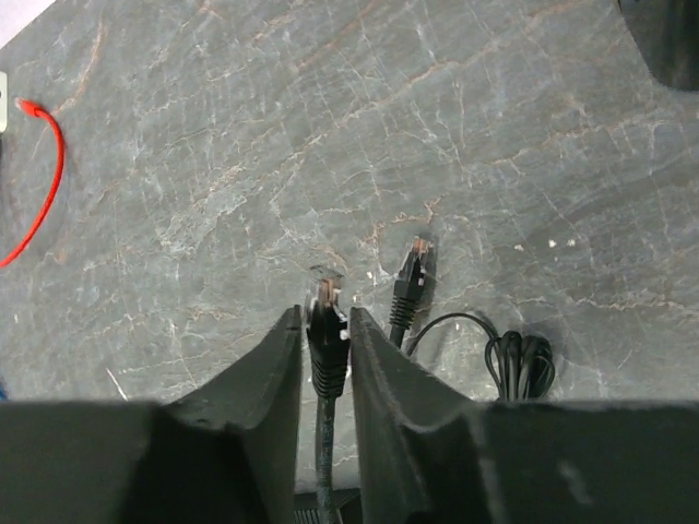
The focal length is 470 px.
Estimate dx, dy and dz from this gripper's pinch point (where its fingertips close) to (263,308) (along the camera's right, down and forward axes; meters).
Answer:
(-0.046, 0.011, 0.142)

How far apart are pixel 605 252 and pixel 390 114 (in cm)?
12.1

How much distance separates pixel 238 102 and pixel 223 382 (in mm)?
262

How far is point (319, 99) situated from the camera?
0.270m

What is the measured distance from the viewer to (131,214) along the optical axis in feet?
1.240

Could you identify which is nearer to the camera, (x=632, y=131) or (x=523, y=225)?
(x=632, y=131)

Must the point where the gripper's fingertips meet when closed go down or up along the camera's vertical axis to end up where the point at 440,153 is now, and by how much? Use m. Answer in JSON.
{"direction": "up", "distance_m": 0.070}

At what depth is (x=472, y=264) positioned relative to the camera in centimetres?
21.7

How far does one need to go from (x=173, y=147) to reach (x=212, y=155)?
0.047 meters

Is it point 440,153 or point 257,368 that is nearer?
point 257,368

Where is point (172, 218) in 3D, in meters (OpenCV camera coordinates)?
(-0.133, -0.032, 0.347)

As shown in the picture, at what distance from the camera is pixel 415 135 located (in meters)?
0.235

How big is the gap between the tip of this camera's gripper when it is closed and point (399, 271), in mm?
95

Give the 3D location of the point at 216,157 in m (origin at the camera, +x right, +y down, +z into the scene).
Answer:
(-0.091, -0.071, 0.320)

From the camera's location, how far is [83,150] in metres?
0.427

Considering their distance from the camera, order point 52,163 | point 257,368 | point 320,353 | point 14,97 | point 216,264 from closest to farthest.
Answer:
point 257,368, point 320,353, point 216,264, point 52,163, point 14,97

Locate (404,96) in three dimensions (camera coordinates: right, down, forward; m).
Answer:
(0.028, -0.083, 0.239)

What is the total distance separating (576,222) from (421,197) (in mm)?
71

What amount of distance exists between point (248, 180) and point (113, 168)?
0.556ft

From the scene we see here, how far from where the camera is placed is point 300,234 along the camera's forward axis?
0.903 ft

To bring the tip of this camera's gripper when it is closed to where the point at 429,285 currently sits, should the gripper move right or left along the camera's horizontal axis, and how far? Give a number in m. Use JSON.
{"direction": "right", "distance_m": 0.046}

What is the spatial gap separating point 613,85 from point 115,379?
0.397 metres

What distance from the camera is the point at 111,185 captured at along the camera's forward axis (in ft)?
1.302

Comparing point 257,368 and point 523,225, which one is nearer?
point 257,368

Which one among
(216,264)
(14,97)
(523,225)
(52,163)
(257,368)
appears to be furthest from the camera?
(14,97)

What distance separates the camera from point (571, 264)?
0.194 m

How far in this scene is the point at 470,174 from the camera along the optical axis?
0.719ft
